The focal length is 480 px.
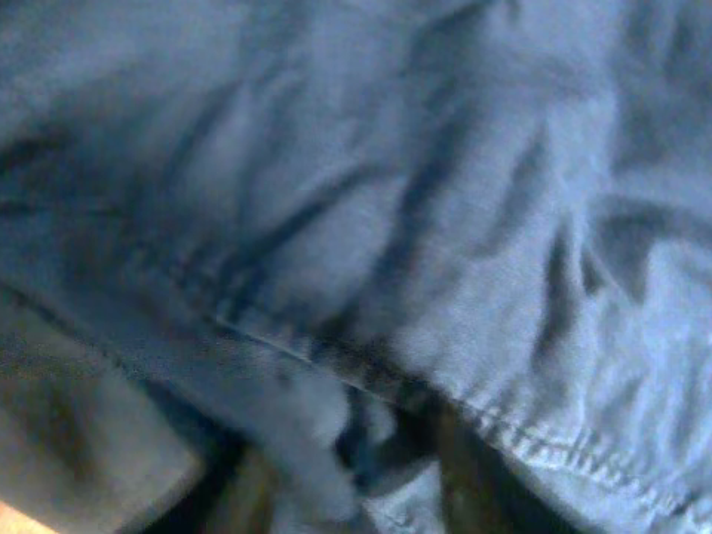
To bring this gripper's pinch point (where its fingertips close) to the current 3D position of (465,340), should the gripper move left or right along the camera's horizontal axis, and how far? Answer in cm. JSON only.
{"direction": "right", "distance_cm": 2.4}

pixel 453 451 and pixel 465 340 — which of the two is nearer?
pixel 453 451

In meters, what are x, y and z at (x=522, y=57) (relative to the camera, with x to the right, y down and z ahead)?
(0.037, -0.047, 0.107)

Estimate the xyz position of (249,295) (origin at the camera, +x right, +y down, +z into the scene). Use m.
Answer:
(-0.020, 0.005, 0.092)

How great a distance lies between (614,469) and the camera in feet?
0.37

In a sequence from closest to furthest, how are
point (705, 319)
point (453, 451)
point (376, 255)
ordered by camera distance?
point (453, 451)
point (376, 255)
point (705, 319)

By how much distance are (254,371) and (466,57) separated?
0.08 m

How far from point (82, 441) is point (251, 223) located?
0.168 feet

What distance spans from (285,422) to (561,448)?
63 millimetres

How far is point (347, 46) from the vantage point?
0.10m

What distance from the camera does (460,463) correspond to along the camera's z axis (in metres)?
0.07

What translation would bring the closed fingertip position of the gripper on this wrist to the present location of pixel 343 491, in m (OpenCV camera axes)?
(-0.002, 0.010, 0.001)

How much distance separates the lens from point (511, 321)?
0.352ft

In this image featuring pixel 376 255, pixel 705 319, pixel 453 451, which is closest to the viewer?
pixel 453 451

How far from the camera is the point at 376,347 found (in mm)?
98

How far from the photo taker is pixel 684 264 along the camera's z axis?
0.380ft

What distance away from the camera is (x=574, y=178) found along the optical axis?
111 millimetres

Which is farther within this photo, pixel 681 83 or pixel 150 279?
pixel 681 83

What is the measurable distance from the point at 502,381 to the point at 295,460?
0.05 m

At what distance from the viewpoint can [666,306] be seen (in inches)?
4.55

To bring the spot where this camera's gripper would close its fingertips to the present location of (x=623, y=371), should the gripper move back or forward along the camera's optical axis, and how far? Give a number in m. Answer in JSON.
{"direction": "forward", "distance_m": 0.019}

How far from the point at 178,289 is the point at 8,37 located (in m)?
0.05

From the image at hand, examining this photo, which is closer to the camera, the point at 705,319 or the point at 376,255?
the point at 376,255

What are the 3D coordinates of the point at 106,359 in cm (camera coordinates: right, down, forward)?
(-4.6, 1.7, 8.7)

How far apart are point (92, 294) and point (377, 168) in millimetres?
59

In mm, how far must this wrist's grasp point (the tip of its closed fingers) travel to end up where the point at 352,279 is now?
32

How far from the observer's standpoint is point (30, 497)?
3.45 inches
